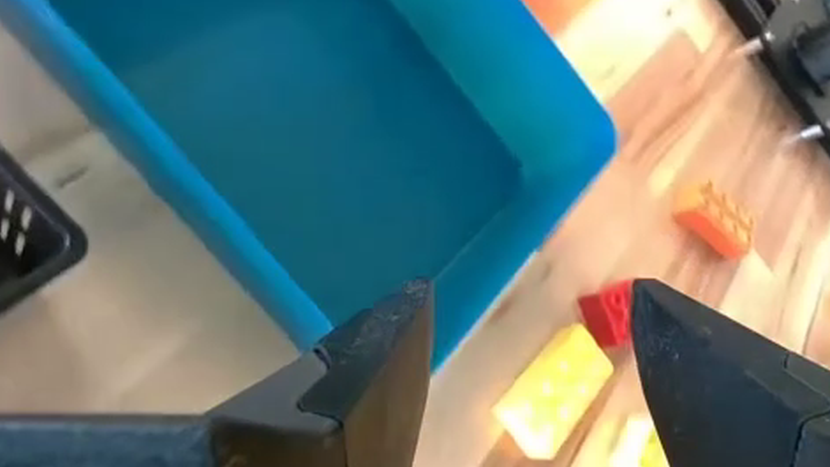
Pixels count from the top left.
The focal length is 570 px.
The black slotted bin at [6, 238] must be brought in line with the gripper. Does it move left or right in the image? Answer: right
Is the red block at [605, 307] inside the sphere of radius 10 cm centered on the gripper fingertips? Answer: no
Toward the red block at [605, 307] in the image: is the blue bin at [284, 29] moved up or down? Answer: down
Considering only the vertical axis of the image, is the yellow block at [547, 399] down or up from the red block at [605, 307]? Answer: down
